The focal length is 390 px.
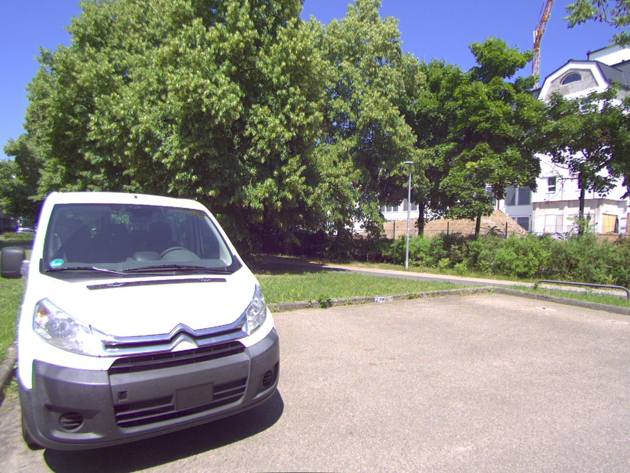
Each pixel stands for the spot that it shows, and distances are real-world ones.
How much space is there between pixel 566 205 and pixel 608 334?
43555mm

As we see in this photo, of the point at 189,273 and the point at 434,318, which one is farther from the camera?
the point at 434,318

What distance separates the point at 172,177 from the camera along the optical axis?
1271 cm

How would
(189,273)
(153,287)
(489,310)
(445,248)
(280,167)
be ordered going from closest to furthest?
1. (153,287)
2. (189,273)
3. (489,310)
4. (280,167)
5. (445,248)

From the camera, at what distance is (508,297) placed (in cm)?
1006

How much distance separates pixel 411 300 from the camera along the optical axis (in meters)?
9.18

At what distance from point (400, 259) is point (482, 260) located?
3.87m

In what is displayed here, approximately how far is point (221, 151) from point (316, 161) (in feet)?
13.1

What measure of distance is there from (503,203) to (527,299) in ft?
159

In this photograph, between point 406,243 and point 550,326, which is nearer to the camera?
point 550,326

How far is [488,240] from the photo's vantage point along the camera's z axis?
1648 cm

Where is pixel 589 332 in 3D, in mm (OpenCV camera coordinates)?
(4641, 1557, 6740)

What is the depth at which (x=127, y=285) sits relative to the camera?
310cm

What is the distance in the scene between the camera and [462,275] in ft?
51.4

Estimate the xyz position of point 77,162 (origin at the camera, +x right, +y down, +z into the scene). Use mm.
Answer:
(-10608, -3184, 16948)

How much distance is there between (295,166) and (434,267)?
844 centimetres

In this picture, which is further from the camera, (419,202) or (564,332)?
(419,202)

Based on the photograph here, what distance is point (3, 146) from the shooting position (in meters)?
29.9

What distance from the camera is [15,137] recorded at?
3190 cm

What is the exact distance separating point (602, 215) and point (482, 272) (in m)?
35.0

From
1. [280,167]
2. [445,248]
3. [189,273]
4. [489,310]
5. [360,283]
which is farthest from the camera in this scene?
[445,248]

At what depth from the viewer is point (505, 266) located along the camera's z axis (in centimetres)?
1689

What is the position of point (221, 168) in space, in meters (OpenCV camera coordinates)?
(-2.99, -2.07, 12.34)
